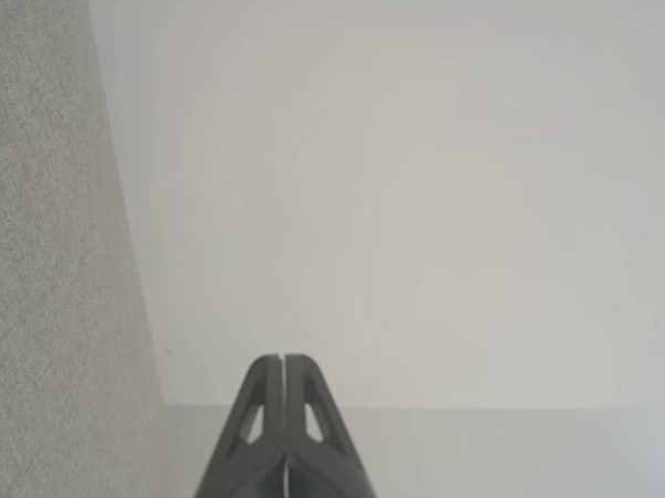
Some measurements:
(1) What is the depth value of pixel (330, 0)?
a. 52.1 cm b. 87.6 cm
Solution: a
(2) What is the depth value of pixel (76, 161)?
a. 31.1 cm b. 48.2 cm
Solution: a
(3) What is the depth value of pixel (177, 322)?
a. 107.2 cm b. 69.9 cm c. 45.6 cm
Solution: b
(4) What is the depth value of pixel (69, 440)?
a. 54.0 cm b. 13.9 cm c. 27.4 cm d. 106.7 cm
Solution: c
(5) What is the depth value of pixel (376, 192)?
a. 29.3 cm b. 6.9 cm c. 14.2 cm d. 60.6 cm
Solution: d
